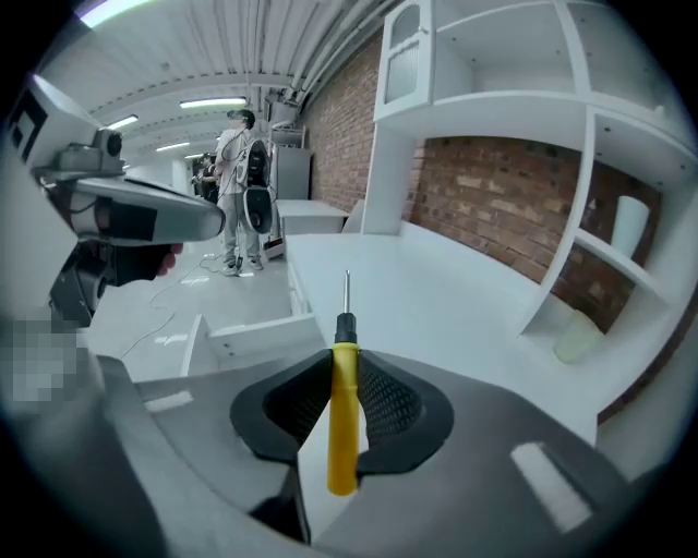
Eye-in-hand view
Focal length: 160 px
How far away from the viewer does pixel column 271, row 270 sit in cm? Answer in a sentence. The camera sees pixel column 271, row 270 at a depth of 193.3 cm.
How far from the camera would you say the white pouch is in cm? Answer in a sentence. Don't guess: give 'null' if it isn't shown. null
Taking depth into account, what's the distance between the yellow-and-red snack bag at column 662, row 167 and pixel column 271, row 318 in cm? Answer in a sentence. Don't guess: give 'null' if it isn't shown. null
Where in the image do you see the yellow-handled screwdriver, and how far from the camera (in cm)? Don't guess: give 'null' if it isn't shown. column 343, row 420, 9.1 cm
